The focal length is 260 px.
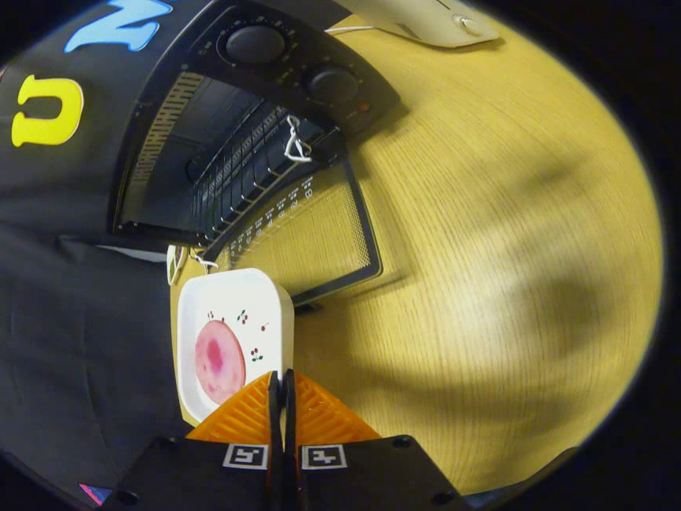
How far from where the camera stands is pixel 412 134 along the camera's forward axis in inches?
7.49

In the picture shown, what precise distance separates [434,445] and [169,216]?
413mm

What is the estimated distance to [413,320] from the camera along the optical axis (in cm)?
17.4

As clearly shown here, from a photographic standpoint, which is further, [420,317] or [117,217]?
[117,217]

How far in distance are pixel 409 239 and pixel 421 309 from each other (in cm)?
5.7

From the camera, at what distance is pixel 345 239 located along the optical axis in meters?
0.221

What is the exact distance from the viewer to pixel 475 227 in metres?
0.155

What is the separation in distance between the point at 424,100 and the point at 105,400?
3.768 ft

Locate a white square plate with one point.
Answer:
[251, 305]

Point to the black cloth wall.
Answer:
(46, 328)

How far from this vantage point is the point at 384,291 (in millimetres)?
193

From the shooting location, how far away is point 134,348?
65.1cm

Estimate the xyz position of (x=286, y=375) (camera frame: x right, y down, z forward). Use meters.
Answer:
(-0.028, 0.076, 0.126)

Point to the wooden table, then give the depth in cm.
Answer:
(488,257), 14.7 cm

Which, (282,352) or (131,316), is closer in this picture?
(282,352)

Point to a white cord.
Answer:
(293, 147)

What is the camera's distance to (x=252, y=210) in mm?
273

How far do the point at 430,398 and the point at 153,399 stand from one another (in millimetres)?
957

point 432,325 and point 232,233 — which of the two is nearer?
point 432,325

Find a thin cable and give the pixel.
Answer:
(349, 28)

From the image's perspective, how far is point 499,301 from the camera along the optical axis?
0.138m

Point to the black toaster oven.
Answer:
[218, 132]

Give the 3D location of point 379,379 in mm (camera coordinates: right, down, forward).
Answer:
(35, 109, 180)
